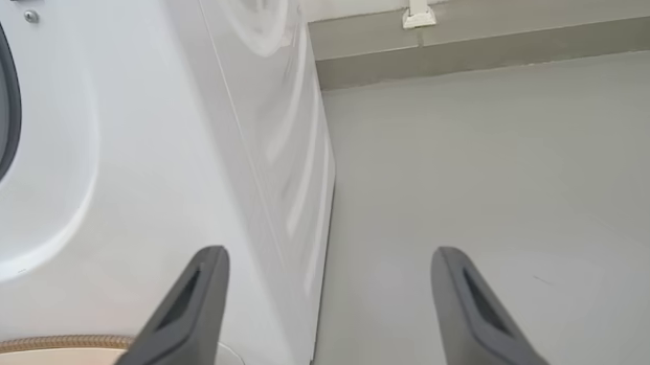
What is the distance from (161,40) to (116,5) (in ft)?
0.09

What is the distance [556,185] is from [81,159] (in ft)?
1.80

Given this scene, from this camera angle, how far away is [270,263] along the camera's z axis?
0.39 m

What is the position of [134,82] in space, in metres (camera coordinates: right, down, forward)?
(-0.104, -0.054, 0.284)

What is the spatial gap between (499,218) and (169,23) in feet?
1.57

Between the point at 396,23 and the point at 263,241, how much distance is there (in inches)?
29.18

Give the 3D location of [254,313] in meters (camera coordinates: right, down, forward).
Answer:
(-0.055, 0.101, 0.394)

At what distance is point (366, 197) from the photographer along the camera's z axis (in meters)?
0.71

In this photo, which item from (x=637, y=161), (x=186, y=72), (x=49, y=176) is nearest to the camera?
(x=186, y=72)

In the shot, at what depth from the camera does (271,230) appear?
0.40m

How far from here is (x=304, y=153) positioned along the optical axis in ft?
1.80

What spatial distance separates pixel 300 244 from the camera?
0.50m

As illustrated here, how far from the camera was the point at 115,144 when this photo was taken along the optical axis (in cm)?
31.0

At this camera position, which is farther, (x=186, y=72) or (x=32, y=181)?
(x=32, y=181)

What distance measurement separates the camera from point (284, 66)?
49.4 centimetres

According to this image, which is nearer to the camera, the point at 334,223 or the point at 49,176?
the point at 49,176

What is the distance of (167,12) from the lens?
263 mm

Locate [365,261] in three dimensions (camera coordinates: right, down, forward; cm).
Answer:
(4.8, 9.4, 61.2)

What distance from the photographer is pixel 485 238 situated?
602 millimetres

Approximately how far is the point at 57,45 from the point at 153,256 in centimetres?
15.1

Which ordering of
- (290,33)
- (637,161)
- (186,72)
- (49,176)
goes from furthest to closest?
(637,161)
(290,33)
(49,176)
(186,72)

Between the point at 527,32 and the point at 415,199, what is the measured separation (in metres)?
0.41
